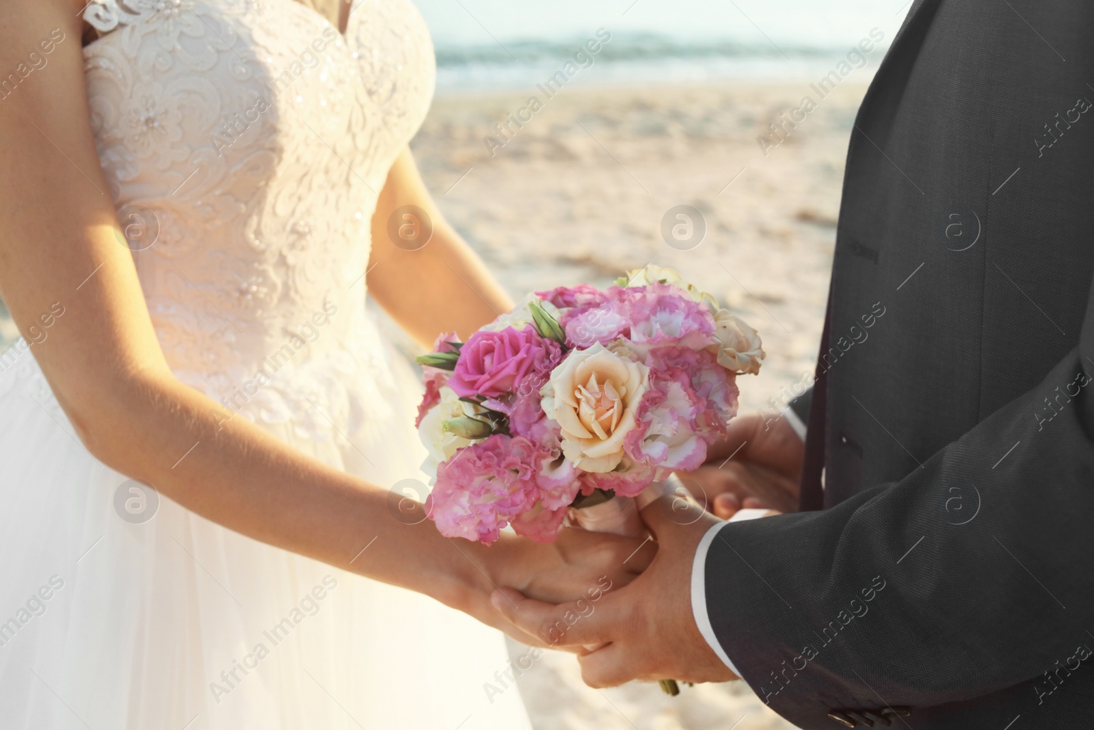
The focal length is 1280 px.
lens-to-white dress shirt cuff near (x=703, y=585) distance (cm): 77.3
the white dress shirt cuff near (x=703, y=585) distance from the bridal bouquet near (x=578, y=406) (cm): 14.4
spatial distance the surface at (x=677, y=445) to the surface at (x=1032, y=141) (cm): 25.9
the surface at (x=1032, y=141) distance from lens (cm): 70.3
